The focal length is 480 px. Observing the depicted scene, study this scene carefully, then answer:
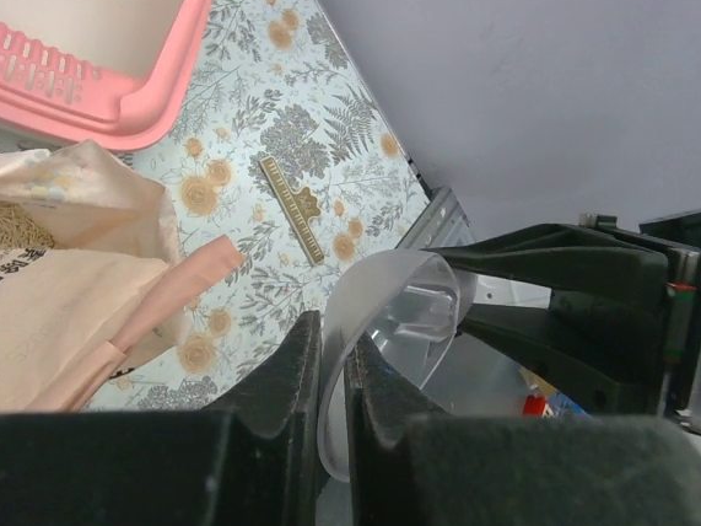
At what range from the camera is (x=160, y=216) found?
0.282 metres

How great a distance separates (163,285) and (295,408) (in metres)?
0.135

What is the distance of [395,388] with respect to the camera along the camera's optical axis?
90 millimetres

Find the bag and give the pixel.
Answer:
[66,304]

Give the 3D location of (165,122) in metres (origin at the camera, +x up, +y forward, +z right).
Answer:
(0.126, 0.427, -0.166)

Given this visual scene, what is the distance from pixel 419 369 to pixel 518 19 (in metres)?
0.627

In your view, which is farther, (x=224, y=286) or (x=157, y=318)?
(x=224, y=286)

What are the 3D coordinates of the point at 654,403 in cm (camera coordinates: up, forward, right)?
(-5.4, 18.6, 11.8)

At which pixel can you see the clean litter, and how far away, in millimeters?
[11, 224], 325 millimeters

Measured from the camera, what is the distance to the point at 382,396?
86mm

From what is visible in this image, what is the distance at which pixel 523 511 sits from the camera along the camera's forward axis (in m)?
0.029

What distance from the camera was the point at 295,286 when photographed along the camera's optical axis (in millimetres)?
601

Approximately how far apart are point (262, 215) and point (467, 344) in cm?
45.2

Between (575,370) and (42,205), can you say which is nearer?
(575,370)

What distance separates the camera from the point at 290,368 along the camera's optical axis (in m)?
0.100

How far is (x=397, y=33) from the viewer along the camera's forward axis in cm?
74.9

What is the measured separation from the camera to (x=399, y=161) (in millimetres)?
802

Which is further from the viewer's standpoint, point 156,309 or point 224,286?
point 224,286

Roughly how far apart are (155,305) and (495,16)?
66.0 centimetres
